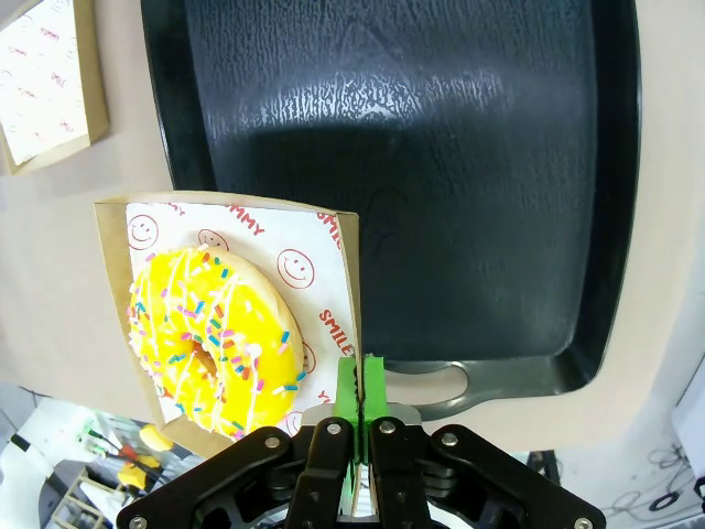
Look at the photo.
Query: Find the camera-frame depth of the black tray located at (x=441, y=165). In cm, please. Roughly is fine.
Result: 23 centimeters from the camera.
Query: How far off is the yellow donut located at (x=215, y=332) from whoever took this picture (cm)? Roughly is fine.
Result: About 15 centimeters.
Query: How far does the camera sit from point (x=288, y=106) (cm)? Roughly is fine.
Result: It's roughly 23 centimeters from the lens.
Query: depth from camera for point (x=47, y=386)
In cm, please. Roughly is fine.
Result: Roughly 46 centimeters from the viewpoint.
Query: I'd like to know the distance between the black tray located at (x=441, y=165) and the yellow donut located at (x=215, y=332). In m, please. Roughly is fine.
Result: Roughly 0.16 meters in a straight line.
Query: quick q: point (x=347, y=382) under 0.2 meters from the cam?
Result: yes
